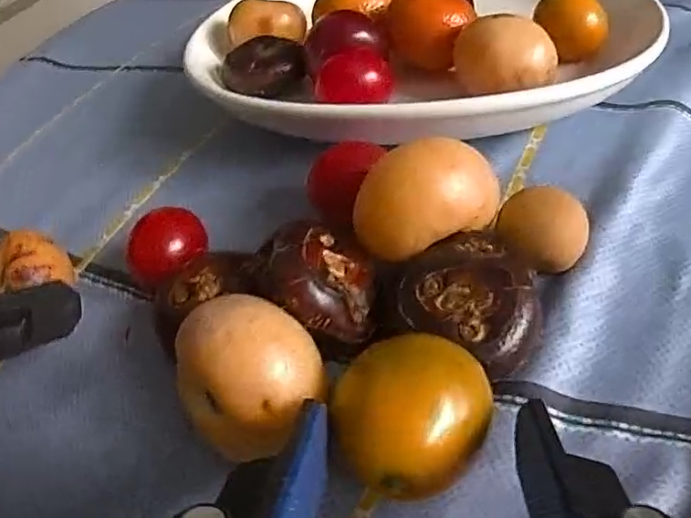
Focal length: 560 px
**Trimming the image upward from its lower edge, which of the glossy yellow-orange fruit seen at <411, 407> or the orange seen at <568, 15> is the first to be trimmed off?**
The glossy yellow-orange fruit

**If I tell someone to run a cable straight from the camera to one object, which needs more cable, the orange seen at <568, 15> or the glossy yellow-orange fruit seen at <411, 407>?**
The orange

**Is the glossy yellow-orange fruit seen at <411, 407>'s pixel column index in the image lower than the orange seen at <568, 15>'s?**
Yes

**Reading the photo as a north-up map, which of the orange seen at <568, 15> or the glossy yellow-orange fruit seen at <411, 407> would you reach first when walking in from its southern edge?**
The glossy yellow-orange fruit

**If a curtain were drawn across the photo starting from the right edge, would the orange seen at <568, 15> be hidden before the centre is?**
Yes

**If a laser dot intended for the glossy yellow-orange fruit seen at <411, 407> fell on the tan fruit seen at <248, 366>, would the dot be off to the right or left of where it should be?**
Left

